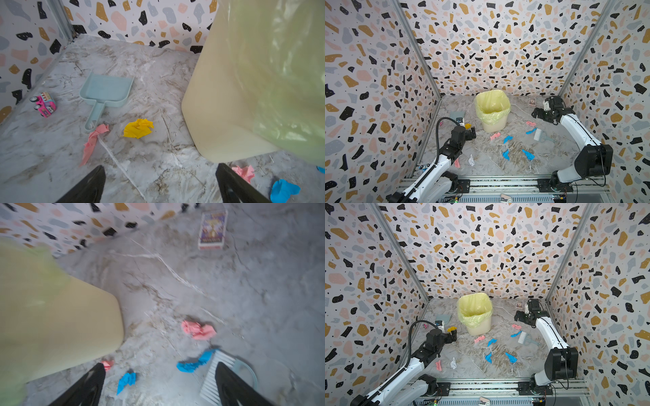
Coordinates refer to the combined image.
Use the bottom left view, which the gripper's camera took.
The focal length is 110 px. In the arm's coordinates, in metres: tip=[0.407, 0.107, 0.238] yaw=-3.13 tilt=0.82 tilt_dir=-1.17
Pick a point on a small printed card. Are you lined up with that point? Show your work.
Small printed card: at (212, 229)
Where the gripper would land if it went straight down: (191, 348)
Error right in the picture ≈ 0.081 m
Error up in the picture ≈ 0.273 m
Picture right, in the arm's axes = (cos(yaw), sin(yaw)) = (cos(-3.13), sin(-3.13)) = (-1.000, -0.012)
Picture up, in the arm's axes = (-sin(yaw), cos(yaw)) = (0.012, -1.000)
Move = error right × picture right + error up × picture up = 0.081 × (-1.000, -0.012) + 0.273 × (0.012, -1.000) = (-0.078, -0.274) m
Goal = tip + move = (0.407, 0.107) + (-0.078, -0.274) = (0.329, -0.167) m
Distance to move = √((-0.078)² + (-0.274)²) = 0.285 m
Lined up (within 0.02 m)? 0.285 ≥ 0.02, so no
